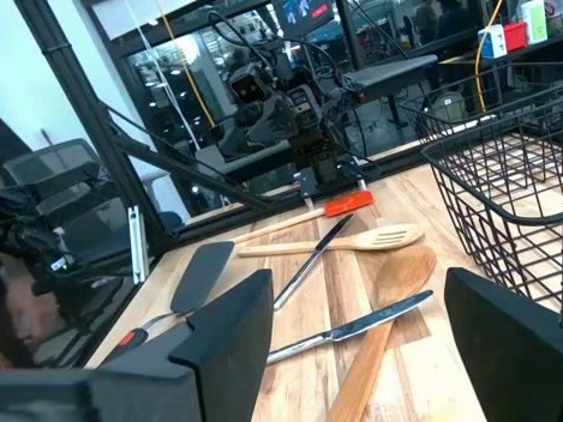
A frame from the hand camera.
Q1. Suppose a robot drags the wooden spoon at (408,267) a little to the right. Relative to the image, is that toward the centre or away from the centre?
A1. away from the centre

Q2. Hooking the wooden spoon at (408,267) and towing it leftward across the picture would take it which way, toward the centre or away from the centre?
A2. toward the centre

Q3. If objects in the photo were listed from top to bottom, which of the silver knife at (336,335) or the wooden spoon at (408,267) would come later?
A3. the silver knife

